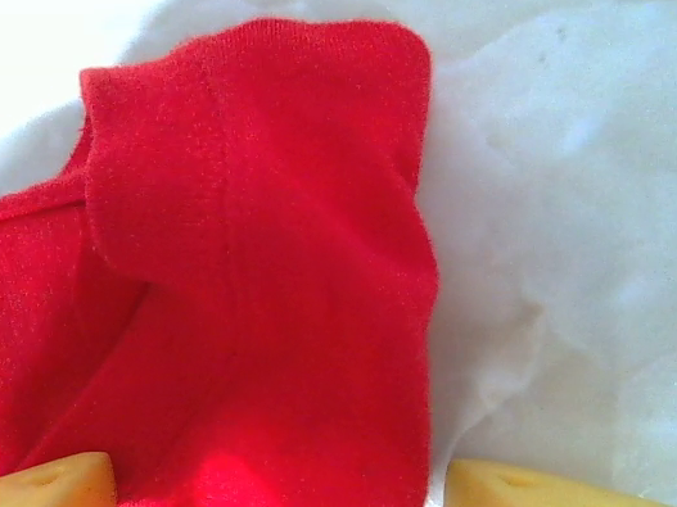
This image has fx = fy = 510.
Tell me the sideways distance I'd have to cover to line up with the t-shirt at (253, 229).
0.5 cm left
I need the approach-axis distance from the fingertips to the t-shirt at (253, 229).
approximately 0.8 cm
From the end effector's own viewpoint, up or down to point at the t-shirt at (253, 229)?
up
